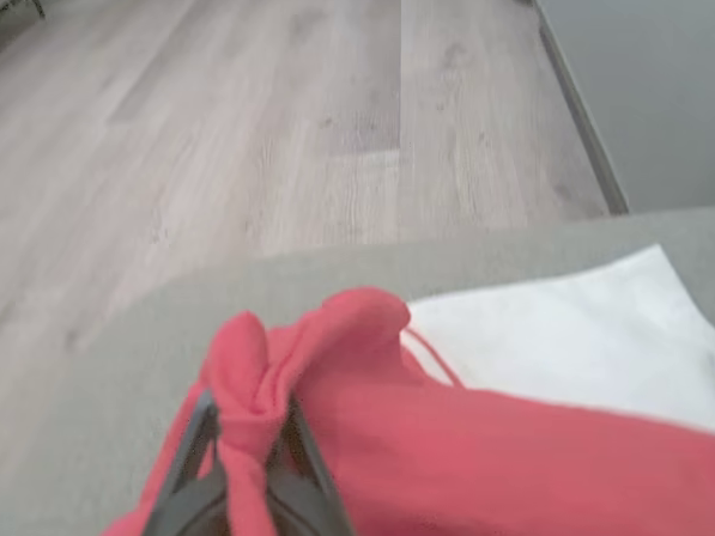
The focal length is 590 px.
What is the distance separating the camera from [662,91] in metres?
0.64

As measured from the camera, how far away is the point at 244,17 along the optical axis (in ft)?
6.25

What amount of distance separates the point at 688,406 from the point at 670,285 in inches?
2.46

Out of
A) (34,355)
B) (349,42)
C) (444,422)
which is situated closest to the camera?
(444,422)

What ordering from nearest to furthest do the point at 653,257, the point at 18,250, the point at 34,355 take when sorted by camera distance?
the point at 653,257 < the point at 34,355 < the point at 18,250

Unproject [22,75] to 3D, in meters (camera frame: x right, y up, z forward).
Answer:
(-1.109, 0.652, 1.879)

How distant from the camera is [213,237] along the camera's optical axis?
1.01 m

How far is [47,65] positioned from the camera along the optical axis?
1.91 meters

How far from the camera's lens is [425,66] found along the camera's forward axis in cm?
140.4

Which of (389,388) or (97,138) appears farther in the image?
(97,138)

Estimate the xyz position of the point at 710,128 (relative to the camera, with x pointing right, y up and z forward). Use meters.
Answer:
(0.281, 0.109, 0.545)

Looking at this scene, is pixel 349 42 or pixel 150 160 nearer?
pixel 150 160

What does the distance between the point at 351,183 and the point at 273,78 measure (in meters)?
0.55

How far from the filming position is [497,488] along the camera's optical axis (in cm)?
11.5

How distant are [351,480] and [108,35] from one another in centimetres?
229.1

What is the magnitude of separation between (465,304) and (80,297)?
84.7 centimetres

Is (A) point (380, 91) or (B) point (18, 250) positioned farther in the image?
(A) point (380, 91)

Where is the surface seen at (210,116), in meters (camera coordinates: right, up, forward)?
(-0.343, 0.353, 1.387)

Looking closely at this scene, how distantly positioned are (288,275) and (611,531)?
0.734 ft

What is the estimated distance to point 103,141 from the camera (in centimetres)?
138.0

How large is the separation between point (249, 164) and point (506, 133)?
1.542 feet

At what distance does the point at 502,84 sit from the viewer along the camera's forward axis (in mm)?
1280

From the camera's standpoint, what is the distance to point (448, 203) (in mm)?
995
